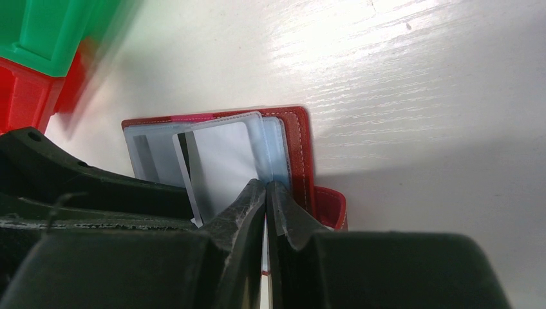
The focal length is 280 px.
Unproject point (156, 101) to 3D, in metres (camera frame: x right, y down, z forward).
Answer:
(-0.080, -0.037, 0.195)

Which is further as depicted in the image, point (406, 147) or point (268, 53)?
point (268, 53)

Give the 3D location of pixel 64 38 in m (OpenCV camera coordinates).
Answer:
(-0.131, -0.073, 0.174)

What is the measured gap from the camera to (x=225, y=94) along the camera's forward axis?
6.29 inches

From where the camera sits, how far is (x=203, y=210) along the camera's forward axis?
0.185 meters

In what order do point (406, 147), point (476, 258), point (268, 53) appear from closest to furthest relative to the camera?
1. point (476, 258)
2. point (406, 147)
3. point (268, 53)

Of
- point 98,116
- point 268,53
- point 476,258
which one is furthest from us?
point 98,116

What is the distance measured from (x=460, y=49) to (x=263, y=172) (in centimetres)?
10.1

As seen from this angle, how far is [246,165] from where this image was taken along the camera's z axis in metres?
0.156

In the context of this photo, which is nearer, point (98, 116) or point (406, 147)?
point (406, 147)

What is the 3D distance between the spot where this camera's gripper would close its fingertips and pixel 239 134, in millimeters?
32

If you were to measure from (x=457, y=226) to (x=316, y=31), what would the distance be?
10.1 centimetres

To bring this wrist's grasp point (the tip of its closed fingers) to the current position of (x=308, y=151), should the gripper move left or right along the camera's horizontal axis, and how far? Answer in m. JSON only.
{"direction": "right", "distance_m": 0.021}

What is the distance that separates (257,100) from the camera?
14.9cm

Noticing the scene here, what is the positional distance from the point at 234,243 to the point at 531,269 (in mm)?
116

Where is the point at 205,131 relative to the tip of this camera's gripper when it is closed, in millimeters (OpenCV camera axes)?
(-36, -32, 16)

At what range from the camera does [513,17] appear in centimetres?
8.6

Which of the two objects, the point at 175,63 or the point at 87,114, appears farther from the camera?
the point at 87,114

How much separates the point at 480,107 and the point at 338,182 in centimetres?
6.5

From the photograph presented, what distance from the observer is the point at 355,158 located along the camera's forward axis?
0.422 ft

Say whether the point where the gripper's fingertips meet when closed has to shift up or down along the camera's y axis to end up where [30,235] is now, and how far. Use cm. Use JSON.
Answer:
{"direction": "down", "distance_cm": 1.9}

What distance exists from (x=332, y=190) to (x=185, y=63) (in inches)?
4.53

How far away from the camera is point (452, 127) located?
10.4cm

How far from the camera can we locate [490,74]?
0.094 meters

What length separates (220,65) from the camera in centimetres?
15.5

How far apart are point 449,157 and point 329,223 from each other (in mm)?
62

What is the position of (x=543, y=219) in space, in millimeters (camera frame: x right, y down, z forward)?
(97, 24, 98)
